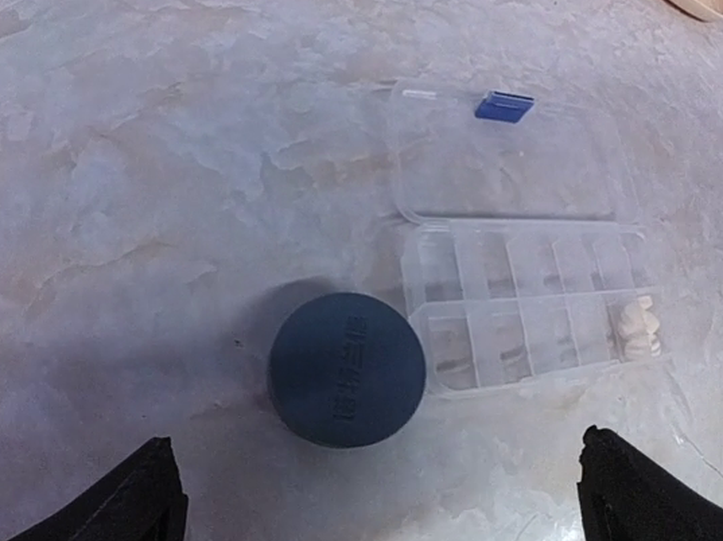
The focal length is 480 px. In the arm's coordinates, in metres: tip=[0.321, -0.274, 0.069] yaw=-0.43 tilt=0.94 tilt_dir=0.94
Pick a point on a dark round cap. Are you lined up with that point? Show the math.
Dark round cap: pixel (348, 370)
Spot straight below the gripper: (331, 460)
Offset right in the picture: about 0.003 m
Offset up in the picture: about 0.029 m
Picture right, in the arm's axes = (cos(yaw), sin(yaw)) = (cos(-0.43), sin(-0.43)) = (0.909, -0.417)
Picture up, in the arm's axes = (-sin(yaw), cos(yaw)) = (0.417, 0.909)
Move = offset right * picture right + offset up * picture up = 0.003 * (0.909, -0.417) + 0.029 * (0.417, 0.909) = (0.015, 0.025) m
Target = tip + move = (0.321, -0.274) + (0.015, 0.025) = (0.336, -0.249) m
Distance to move = sqrt(0.015^2 + 0.025^2) = 0.029 m
Lined up (within 0.02 m)? 0.029 >= 0.02, so no
